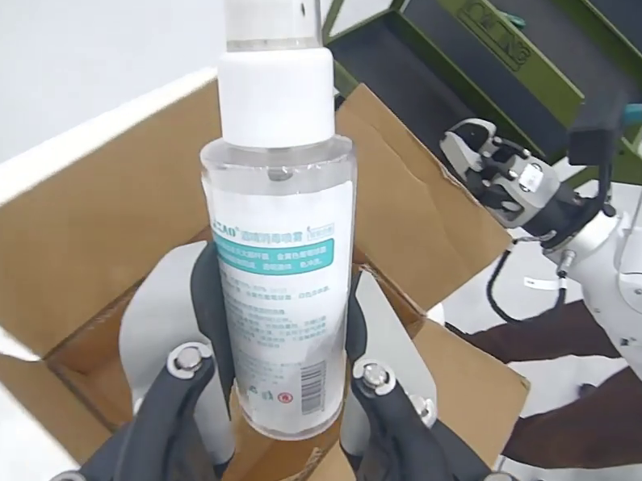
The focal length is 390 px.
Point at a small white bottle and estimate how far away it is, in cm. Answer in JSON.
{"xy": [280, 173], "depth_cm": 8.7}
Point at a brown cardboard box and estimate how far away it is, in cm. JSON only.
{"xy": [54, 265], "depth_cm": 29.0}
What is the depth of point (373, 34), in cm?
109.8
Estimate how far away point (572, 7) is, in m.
0.82
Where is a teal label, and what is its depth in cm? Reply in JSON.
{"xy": [252, 260], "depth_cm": 10.0}
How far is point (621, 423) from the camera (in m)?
0.70
